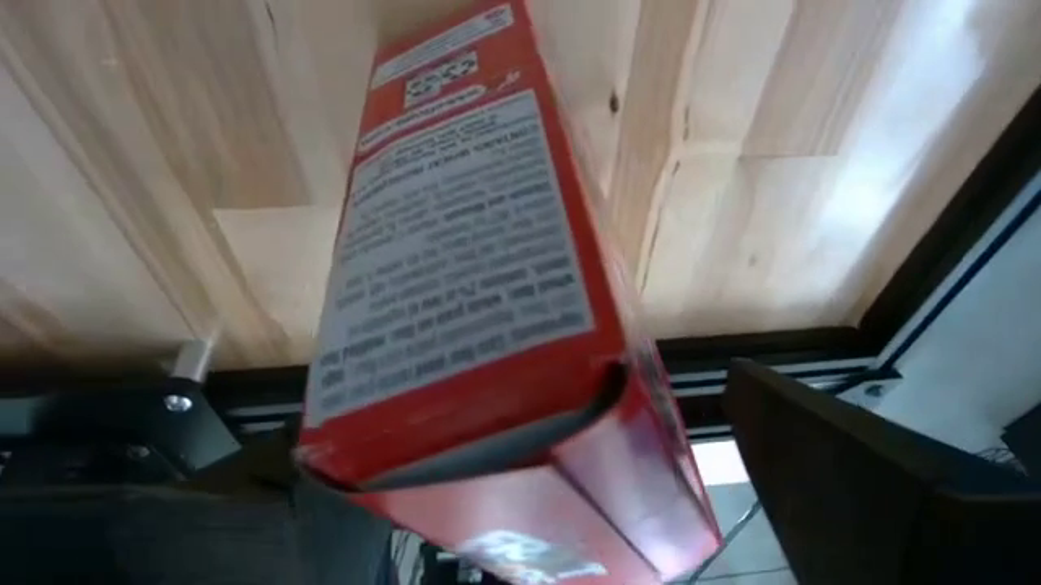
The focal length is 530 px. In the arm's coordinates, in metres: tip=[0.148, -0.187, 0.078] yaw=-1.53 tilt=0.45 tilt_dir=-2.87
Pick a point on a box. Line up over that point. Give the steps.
Box: at (493, 428)
Going straight down, the gripper lands at: (530, 151)
Gap right in the image ≈ -0.018 m
Gap up in the image ≈ 0.040 m, ignoring height (the point only appears below the landing spot because of the viewpoint)
Image right, in the arm's axes = (cos(yaw), sin(yaw)) = (cos(-1.53), sin(-1.53)) = (0.041, -0.999)
Image up, in the arm's axes = (-sin(yaw), cos(yaw)) = (0.999, 0.041)
Move = gap right * image right + gap up * image up = -0.018 * (0.041, -0.999) + 0.040 * (0.999, 0.041) = (0.039, 0.020) m
Goal = tip + move = (0.148, -0.187) + (0.039, 0.020) = (0.187, -0.167) m
Distance to move = sqrt(0.039^2 + 0.020^2) = 0.044 m
Lined up before the move (within 0.02 m)? 0.044 >= 0.02, so no
